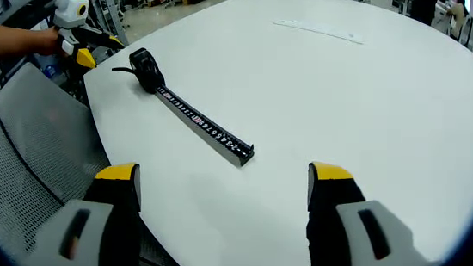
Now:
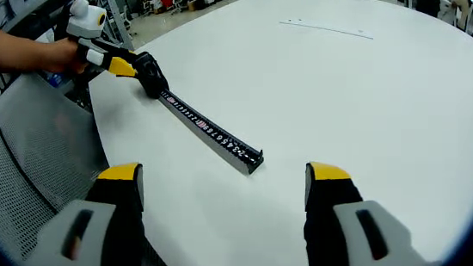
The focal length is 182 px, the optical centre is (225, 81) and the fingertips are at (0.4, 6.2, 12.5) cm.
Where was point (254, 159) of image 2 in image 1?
[245, 152]
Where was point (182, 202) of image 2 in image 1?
[178, 193]
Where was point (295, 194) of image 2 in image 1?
[287, 186]
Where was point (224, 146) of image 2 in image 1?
[218, 140]
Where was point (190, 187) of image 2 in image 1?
[184, 180]
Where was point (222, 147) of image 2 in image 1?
[216, 141]
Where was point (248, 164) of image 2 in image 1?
[240, 157]
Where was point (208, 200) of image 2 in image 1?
[203, 190]
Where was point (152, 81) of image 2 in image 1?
[149, 77]
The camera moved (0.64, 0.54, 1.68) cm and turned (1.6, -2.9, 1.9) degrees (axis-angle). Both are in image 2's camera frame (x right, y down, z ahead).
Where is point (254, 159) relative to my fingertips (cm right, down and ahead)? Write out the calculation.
Same point in image 1: (245, 152)
Lens distortion: small
With the camera's turn undone = (245, 152) rotated by (-1.6, 2.9, -1.9) degrees = (257, 158)
Shift in x = 257 - 254 = 3 px, too small to triangulate
Depth ~ 18.5 cm
Right of the camera ~ 3.2 cm
Down from the camera ~ 8.6 cm
From the fingertips = (right, down, depth) - fingertips = (3.2, 8.6, 18.5) - (0.4, 6.2, 12.5) = (2.8, 2.4, 6.0) cm
Between the fingers? no
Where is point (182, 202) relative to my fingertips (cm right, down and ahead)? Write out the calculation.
Same point in image 1: (178, 193)
Lens distortion: too large to triangulate
Depth ~ 16.8 cm
Right of the camera ~ -4.8 cm
Down from the camera ~ 13.7 cm
From the fingertips = (right, down, depth) - fingertips = (-4.8, 13.7, 16.8) - (0.4, 6.2, 12.5) = (-5.2, 7.5, 4.3) cm
Between the fingers? no
